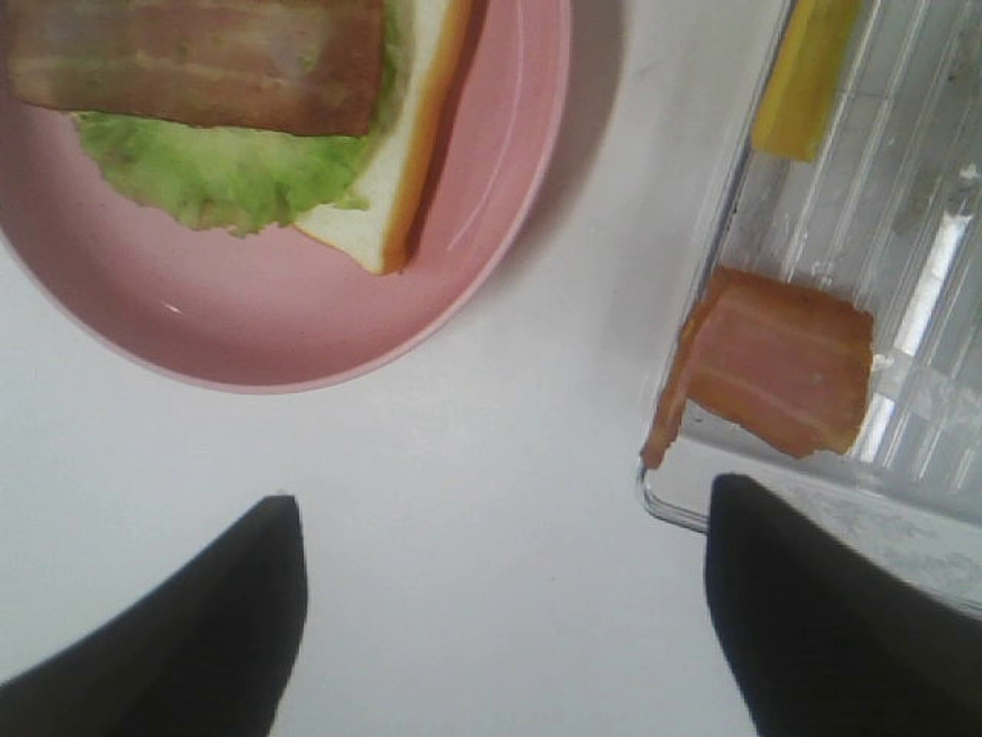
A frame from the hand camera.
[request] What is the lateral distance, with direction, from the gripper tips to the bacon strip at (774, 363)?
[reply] right by 8.2 cm
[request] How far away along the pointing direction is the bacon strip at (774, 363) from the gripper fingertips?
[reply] 11.6 cm
